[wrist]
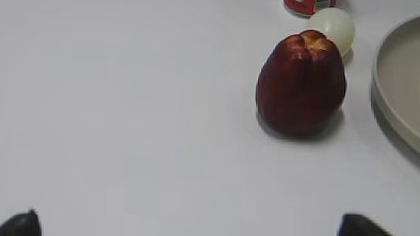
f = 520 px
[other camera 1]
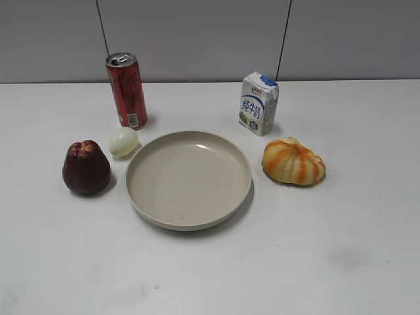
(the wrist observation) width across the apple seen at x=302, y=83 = 7cm
